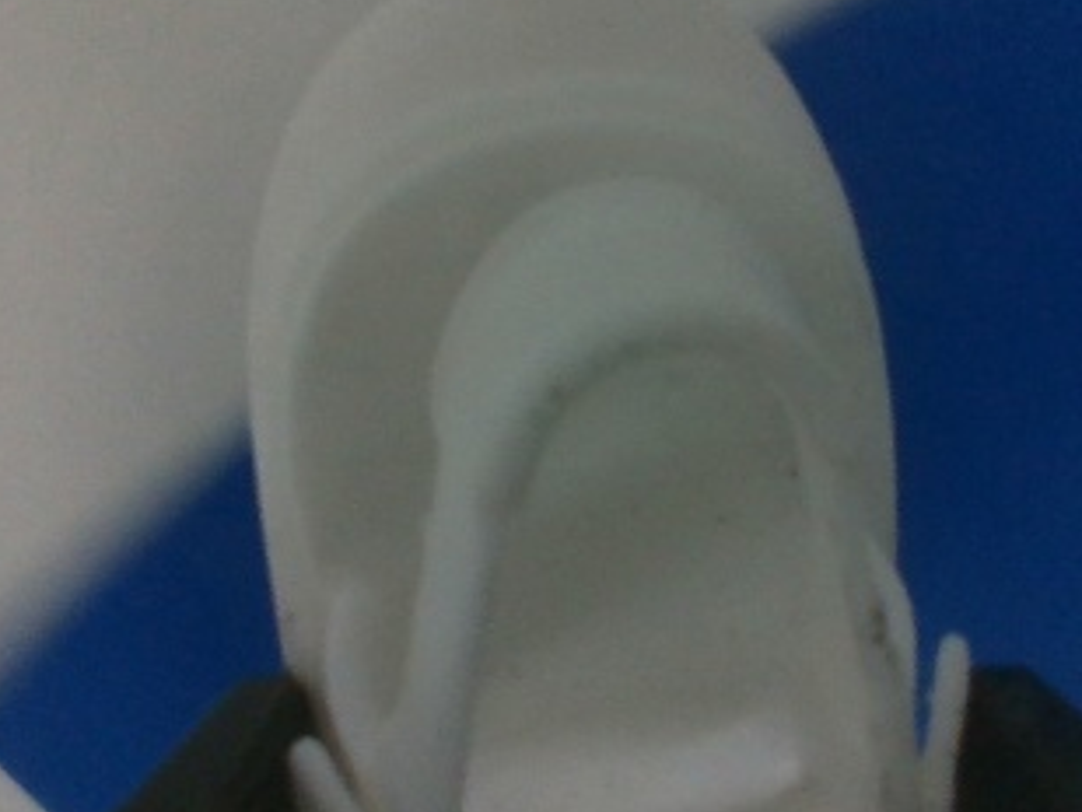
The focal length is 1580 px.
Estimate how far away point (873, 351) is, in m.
0.17
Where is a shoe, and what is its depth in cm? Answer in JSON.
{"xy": [628, 792], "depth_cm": 16.7}
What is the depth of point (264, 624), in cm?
18.6
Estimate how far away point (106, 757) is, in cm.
19.1
